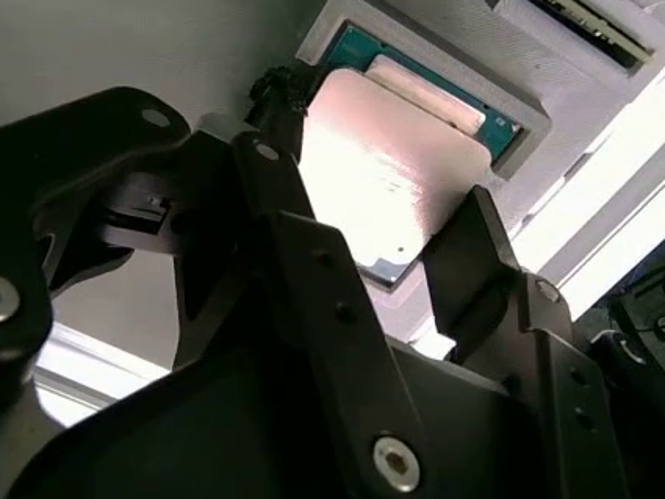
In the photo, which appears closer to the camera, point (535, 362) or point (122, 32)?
point (535, 362)

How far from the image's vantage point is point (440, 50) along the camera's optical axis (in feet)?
0.422

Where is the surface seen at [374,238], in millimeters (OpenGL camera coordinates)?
(11, 3, -155)

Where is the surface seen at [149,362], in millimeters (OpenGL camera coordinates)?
(-62, -38, -215)

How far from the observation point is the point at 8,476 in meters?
0.062

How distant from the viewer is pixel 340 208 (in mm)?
149

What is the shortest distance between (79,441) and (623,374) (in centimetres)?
8.9

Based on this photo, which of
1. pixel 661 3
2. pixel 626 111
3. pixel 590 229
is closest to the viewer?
pixel 661 3

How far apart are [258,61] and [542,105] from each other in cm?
6.8

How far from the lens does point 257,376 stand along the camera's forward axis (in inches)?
3.07

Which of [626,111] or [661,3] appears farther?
[626,111]

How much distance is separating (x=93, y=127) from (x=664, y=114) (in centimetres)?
13.6

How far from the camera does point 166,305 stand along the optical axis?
7.45 inches

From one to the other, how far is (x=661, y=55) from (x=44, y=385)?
21.4 cm

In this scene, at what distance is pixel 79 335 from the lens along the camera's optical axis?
208mm

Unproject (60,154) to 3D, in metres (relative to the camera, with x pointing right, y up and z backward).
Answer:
(-0.039, 0.014, -0.089)

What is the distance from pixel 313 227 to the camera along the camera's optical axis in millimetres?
95

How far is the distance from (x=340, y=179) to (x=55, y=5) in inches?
3.00

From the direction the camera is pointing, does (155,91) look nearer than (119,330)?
Yes

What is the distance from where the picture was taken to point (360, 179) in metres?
0.145

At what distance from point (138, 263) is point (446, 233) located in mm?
88

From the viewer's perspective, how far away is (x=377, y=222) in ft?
0.498

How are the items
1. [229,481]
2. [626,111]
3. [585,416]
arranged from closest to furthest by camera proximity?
[229,481], [585,416], [626,111]
